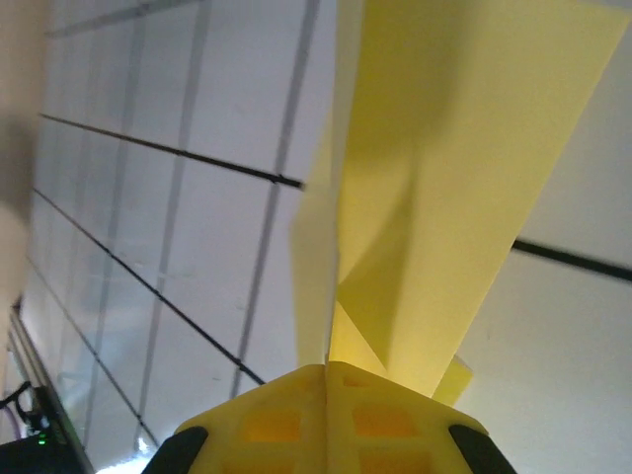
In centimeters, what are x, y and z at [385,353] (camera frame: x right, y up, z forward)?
(2.6, -4.2, 14.5)

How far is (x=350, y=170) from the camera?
0.154 meters

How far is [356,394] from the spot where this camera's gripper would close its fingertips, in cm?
2.1

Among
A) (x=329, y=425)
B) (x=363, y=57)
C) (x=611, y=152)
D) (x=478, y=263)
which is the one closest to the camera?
(x=329, y=425)

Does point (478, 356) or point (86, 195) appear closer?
point (478, 356)

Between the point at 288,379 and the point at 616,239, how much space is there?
9.0cm

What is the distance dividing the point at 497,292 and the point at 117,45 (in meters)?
0.369

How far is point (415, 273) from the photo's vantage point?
0.137m

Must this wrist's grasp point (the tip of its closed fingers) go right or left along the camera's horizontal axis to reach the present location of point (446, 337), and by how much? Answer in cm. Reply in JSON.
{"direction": "right", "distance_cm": 4.2}

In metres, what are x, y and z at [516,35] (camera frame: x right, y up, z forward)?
(0.059, 0.061, 0.114)

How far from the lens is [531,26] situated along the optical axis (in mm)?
111

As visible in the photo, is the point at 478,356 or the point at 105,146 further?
the point at 105,146

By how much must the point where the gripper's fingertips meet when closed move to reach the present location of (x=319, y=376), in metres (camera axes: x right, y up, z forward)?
(-0.001, 0.006, -0.012)

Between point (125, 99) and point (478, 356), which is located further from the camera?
point (125, 99)

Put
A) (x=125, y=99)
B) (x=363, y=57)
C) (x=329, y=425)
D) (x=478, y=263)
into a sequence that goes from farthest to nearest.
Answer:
(x=125, y=99), (x=363, y=57), (x=478, y=263), (x=329, y=425)

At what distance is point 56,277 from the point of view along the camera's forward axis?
1.488 feet

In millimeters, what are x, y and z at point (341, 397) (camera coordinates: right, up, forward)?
(5, -29, 72)

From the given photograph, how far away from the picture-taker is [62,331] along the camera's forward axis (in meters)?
0.433

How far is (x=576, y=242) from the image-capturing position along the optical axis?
4.16 inches

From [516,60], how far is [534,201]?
4.2 cm

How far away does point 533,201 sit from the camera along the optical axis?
113 millimetres

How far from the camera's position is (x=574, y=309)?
0.106 m

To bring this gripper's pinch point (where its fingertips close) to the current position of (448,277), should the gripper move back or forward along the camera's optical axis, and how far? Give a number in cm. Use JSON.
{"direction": "forward", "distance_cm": 3.6}

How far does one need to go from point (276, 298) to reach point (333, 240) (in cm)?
4.6

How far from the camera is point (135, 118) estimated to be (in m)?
0.306
